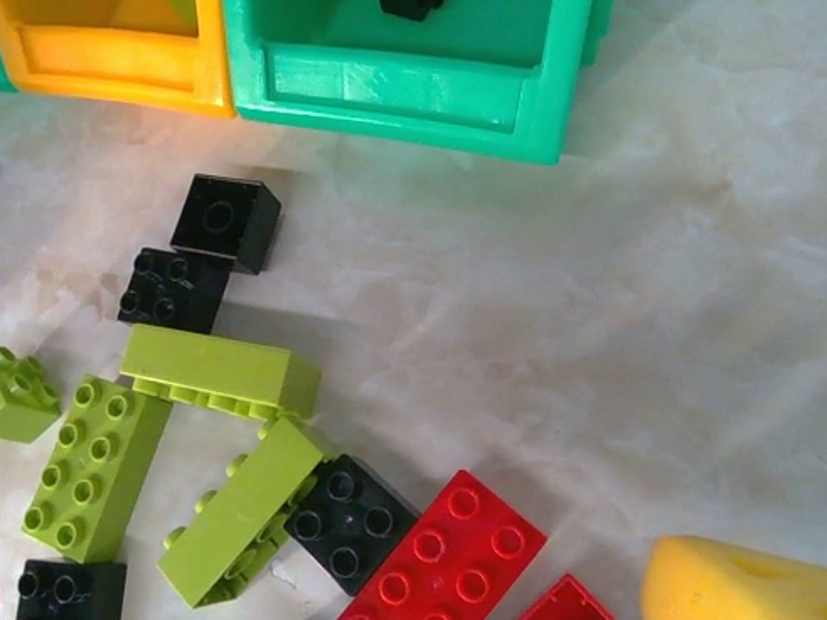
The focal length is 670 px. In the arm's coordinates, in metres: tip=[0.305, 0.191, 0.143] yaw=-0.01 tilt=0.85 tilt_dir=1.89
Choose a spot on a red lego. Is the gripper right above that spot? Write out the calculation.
Red lego: pixel (469, 548)
Going straight down, the gripper lands at: (451, 562)
Offset right in the image ≈ 0.005 m
Offset up in the image ≈ 0.004 m
Image right, in the arm's axes = (cos(yaw), sin(yaw)) = (cos(-0.01), sin(-0.01)) = (1.000, -0.010)
Image up, in the arm's axes = (-sin(yaw), cos(yaw)) = (0.010, 1.000)
Move = offset right × image right + offset up × image up = 0.005 × (1.000, -0.010) + 0.004 × (0.010, 1.000) = (0.005, 0.004) m
New position = tip + move = (0.305, 0.191) + (0.005, 0.004) = (0.310, 0.195) m
Distance to move = √(0.005² + 0.004²) = 0.006 m
Lined up (within 0.02 m)? 0.006 < 0.02, so yes
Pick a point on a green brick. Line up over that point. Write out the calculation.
Green brick: pixel (78, 514)
Going straight down, the gripper lands at: (451, 562)
Offset right in the image ≈ -0.133 m
Offset up in the image ≈ 0.016 m
Image right, in the arm's axes = (cos(yaw), sin(yaw)) = (cos(-0.01), sin(-0.01)) = (1.000, -0.010)
Image up, in the arm's axes = (-sin(yaw), cos(yaw)) = (0.010, 1.000)
Move = offset right × image right + offset up × image up = -0.133 × (1.000, -0.010) + 0.016 × (0.010, 1.000) = (-0.133, 0.017) m
New position = tip + move = (0.305, 0.191) + (-0.133, 0.017) = (0.172, 0.208) m
Distance to move = √((-0.133)² + 0.017²) = 0.134 m
Already lined up (within 0.02 m)? 0.134 ≥ 0.02, so no
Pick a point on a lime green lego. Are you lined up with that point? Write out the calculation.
Lime green lego: pixel (4, 398)
Going straight down, the gripper lands at: (451, 562)
Offset right in the image ≈ -0.163 m
Offset up in the image ≈ 0.058 m
Image right, in the arm's axes = (cos(yaw), sin(yaw)) = (cos(-0.01), sin(-0.01)) = (1.000, -0.010)
Image up, in the arm's axes = (-sin(yaw), cos(yaw)) = (0.010, 1.000)
Move = offset right × image right + offset up × image up = -0.163 × (1.000, -0.010) + 0.058 × (0.010, 1.000) = (-0.162, 0.060) m
New position = tip + move = (0.305, 0.191) + (-0.162, 0.060) = (0.143, 0.251) m
Distance to move = √((-0.162)² + 0.060²) = 0.173 m
Lined up (within 0.02 m)? 0.173 ≥ 0.02, so no
